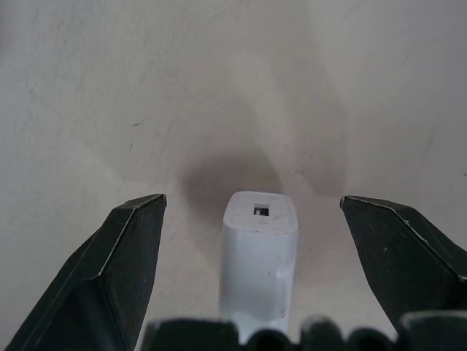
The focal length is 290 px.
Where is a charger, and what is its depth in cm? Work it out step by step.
Pixel: (258, 263)
Endpoints: (221, 265), (294, 269)
Apparent size = √((294 − 221)² + (269 − 265)²) = 73 px
True size ≈ 2.3 cm
Distance from the camera = focal length × true size / apparent size = 290 × 2.3 / 73 = 9.1 cm
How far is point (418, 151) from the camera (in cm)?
10.7
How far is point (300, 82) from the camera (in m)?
0.103
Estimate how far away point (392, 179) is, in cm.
10.9
